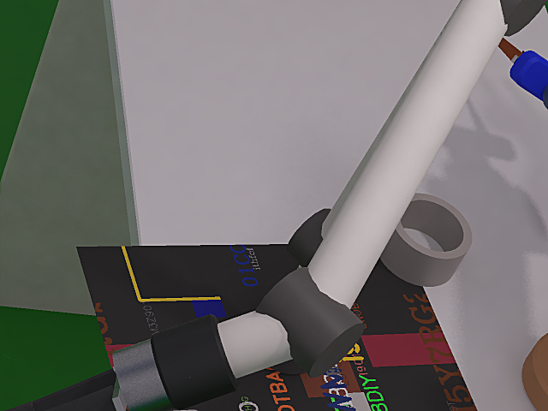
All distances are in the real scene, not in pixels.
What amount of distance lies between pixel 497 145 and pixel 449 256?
283mm

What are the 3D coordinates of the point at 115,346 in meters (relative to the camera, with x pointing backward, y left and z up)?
(-1.743, 0.157, -0.140)

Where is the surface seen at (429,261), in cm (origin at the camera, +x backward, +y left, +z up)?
(-191.8, -16.9, -6.1)

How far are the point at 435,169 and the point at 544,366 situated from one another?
12.60 inches

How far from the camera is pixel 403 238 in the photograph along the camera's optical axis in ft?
6.29

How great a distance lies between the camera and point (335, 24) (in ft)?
7.28

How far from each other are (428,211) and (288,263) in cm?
18.8

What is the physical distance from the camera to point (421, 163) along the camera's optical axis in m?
1.45

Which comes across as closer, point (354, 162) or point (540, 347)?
point (540, 347)

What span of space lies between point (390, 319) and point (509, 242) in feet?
0.74

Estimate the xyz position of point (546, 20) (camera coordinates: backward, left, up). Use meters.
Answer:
(-2.382, -0.369, 0.251)

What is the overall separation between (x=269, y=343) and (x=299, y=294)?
46 millimetres

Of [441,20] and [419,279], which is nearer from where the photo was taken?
[419,279]

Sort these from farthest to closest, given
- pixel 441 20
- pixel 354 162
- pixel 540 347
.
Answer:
pixel 441 20
pixel 354 162
pixel 540 347

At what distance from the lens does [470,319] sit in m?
1.94

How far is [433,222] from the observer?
199.3 centimetres

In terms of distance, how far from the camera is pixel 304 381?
1794 millimetres

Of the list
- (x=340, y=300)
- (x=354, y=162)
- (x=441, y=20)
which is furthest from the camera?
(x=441, y=20)

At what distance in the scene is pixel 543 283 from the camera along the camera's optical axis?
2016mm

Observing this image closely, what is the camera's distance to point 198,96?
204.0 centimetres

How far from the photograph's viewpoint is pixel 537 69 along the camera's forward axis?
2.00 meters

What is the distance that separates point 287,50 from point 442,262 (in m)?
0.38
